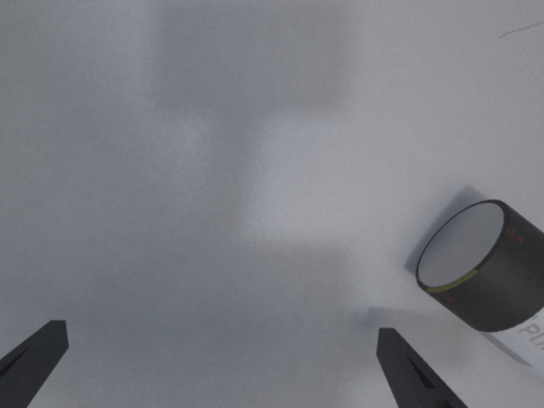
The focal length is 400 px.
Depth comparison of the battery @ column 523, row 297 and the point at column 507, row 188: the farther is the point at column 507, row 188.
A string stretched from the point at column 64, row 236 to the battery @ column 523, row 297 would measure 13.4 cm.
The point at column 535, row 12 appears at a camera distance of 13.3 cm.
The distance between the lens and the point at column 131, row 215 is 13.0 cm.
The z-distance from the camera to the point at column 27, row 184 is 12.8 cm.
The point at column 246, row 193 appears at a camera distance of 13.2 cm.
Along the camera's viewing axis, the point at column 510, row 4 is 13.3 cm out.
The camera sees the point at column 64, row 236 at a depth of 12.9 cm.
